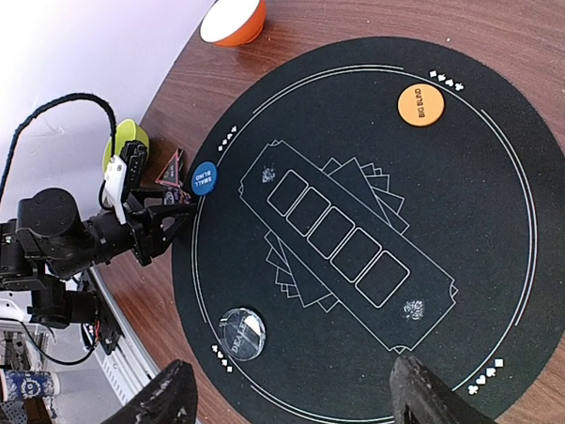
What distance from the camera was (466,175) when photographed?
25.7cm

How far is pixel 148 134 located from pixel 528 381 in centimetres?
65.6

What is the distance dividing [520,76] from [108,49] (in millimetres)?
674

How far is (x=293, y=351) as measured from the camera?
311 mm

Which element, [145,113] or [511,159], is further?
[145,113]

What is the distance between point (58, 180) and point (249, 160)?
1.534 feet

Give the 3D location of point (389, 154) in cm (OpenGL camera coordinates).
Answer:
(10.6, 5.7, -30.3)

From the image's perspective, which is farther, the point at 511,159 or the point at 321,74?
the point at 321,74

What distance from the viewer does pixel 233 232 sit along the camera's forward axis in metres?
0.386

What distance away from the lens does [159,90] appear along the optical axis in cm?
57.6

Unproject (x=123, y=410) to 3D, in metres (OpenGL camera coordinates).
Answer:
(-0.040, -0.049, -0.062)

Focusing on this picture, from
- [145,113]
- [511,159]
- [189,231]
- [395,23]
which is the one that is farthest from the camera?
[145,113]

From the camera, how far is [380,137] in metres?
0.311

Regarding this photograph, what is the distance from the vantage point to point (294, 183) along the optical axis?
0.354m

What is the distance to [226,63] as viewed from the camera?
0.476 meters

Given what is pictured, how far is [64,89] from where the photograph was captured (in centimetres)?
48.8

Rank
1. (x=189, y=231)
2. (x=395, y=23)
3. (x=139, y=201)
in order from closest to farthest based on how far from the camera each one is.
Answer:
(x=395, y=23), (x=139, y=201), (x=189, y=231)

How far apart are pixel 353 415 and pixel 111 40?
2.349 feet

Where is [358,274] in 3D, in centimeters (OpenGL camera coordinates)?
(7.2, -5.9, -29.4)

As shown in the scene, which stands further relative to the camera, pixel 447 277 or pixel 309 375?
pixel 309 375

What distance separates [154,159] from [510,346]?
22.09 inches

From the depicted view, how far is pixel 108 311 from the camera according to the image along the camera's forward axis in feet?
1.644

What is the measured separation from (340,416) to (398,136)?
28.7 cm
